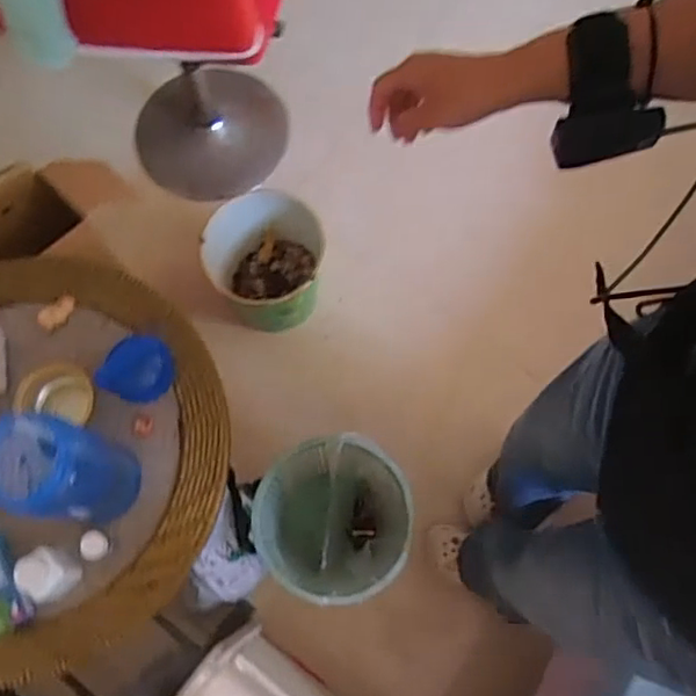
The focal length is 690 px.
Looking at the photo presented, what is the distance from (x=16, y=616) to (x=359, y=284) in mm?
995

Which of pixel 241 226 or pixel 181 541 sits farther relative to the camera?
pixel 241 226

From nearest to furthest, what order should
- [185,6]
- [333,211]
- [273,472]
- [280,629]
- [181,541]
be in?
[181,541] → [185,6] → [273,472] → [333,211] → [280,629]

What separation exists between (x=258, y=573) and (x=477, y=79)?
1019mm

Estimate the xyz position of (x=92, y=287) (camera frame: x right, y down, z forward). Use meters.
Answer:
(-0.363, -0.086, 0.966)

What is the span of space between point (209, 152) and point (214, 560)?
964mm

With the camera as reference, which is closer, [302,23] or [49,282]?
[49,282]

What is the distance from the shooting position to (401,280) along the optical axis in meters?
1.60

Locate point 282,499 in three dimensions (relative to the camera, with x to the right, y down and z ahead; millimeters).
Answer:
(-116, 268, 1216)

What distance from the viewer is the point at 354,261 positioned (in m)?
1.58

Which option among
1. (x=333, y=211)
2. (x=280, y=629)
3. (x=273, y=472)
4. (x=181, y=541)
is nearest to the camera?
(x=181, y=541)

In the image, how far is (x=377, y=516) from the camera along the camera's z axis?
129.4 cm

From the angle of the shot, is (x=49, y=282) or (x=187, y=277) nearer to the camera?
(x=49, y=282)

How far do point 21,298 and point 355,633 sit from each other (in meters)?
1.57

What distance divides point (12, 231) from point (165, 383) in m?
0.47

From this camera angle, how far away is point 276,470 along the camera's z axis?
47.63 inches

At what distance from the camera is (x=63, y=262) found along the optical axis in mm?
976

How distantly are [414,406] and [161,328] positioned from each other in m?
0.78

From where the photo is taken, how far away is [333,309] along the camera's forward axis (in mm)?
1573

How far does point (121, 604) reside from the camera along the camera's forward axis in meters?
0.84

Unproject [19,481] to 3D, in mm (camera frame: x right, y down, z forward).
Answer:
(-318, 130, 660)

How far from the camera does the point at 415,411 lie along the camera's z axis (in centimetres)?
158.3

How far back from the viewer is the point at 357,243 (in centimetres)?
158.0
